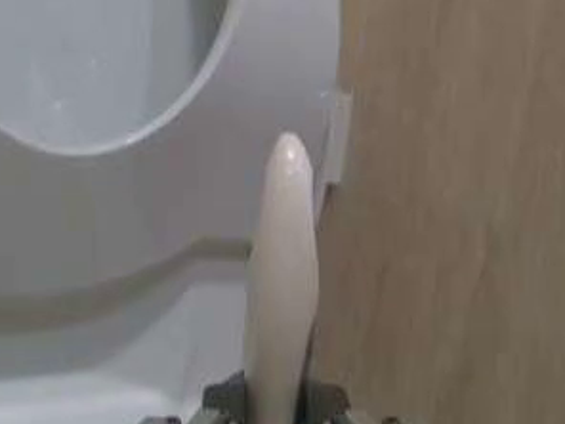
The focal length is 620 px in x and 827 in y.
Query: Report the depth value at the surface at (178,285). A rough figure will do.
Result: 387 millimeters
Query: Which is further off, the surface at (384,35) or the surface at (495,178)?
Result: the surface at (384,35)
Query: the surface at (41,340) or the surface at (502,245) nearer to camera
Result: the surface at (41,340)
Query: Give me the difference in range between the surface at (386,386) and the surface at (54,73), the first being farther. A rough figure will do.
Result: 420 millimeters
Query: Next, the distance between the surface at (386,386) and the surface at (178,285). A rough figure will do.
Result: 451 millimeters
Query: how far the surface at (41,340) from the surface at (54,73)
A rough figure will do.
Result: 117 millimeters
